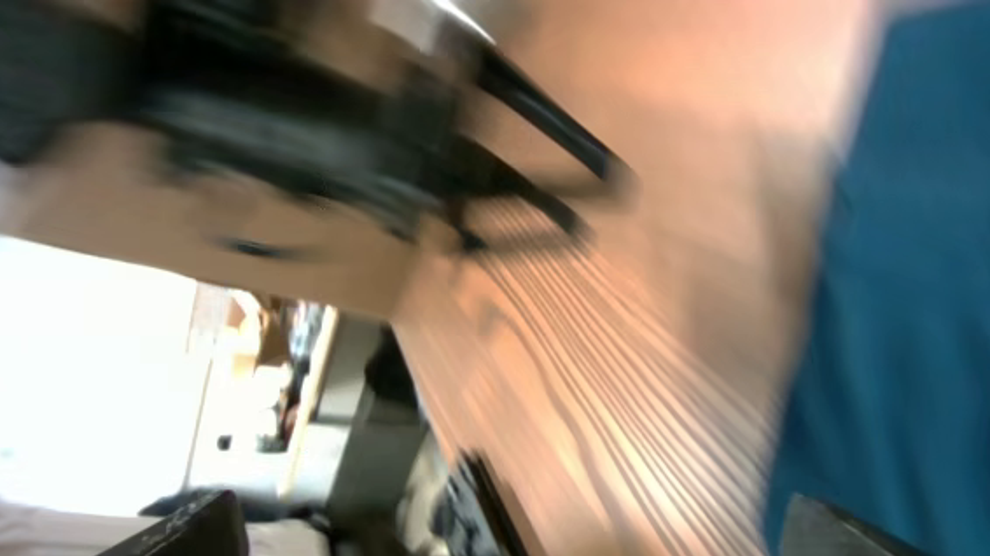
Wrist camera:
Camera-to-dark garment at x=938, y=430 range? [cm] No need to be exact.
Approximately 22 centimeters.
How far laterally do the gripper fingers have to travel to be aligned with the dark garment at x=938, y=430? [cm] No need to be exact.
16 centimeters to the right.
